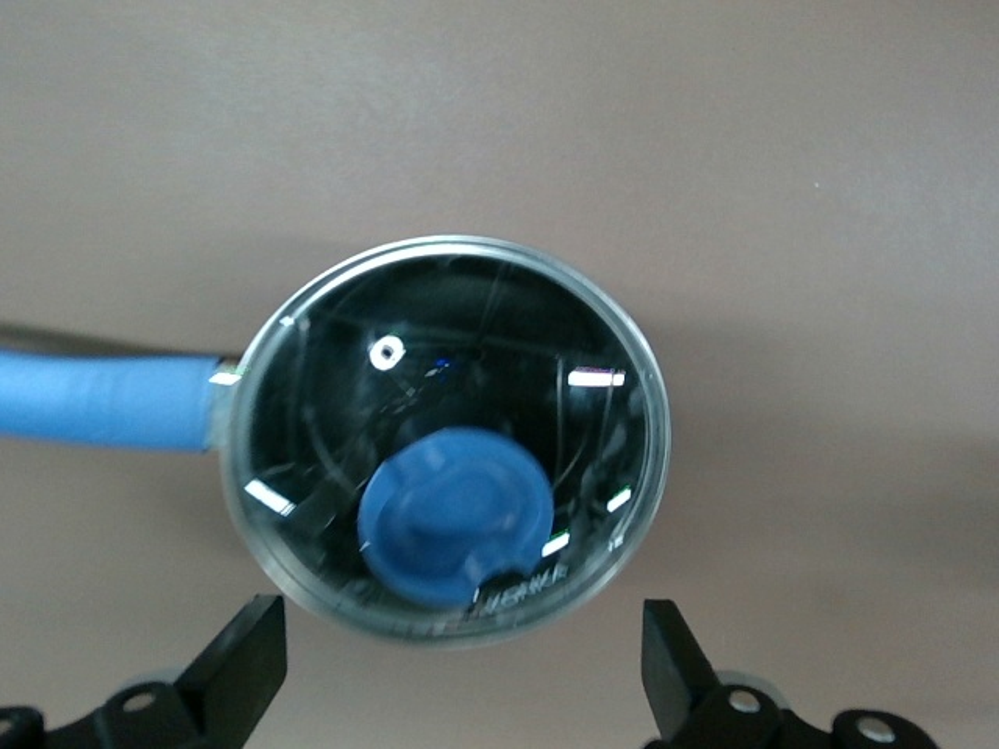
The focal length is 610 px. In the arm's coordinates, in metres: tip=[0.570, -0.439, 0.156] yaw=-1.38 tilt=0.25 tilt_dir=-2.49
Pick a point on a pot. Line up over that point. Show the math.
Pot: pixel (453, 436)
Where the gripper would land: (458, 517)
Gap right in the image ≈ 0.000 m
Gap up in the image ≈ 0.026 m
Image right, in the arm's axes = (cos(yaw), sin(yaw)) = (cos(-1.38), sin(-1.38)) = (0.190, -0.982)
Image up, in the arm's axes = (-sin(yaw), cos(yaw)) = (0.982, 0.190)
Move = gap right · image right + gap up · image up = 0.000 · (0.190, -0.982) + 0.026 · (0.982, 0.190) = (0.026, 0.005) m
Target = tip + move = (0.570, -0.439) + (0.026, 0.005) = (0.596, -0.434) m
Length of the move = √(0.026² + 0.005²) = 0.026 m
Lined up already (within 0.02 m)? 0.026 ≥ 0.02, so no
